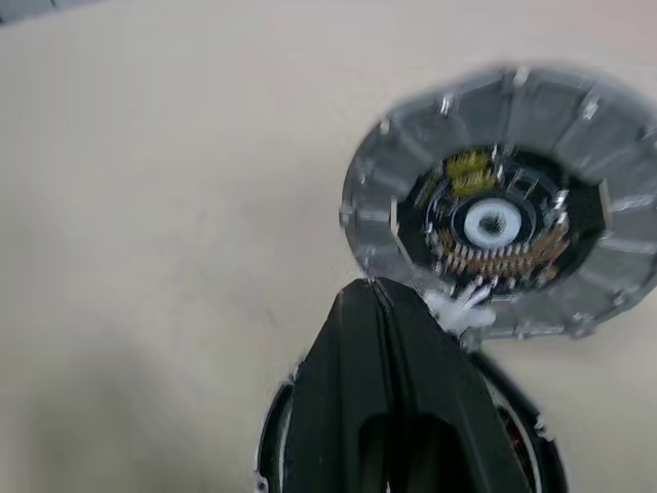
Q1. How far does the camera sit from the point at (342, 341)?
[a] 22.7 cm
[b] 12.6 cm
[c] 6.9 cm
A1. c

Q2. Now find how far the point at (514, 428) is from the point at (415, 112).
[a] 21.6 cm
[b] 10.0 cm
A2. b

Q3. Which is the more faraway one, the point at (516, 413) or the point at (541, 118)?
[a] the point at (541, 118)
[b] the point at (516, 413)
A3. b

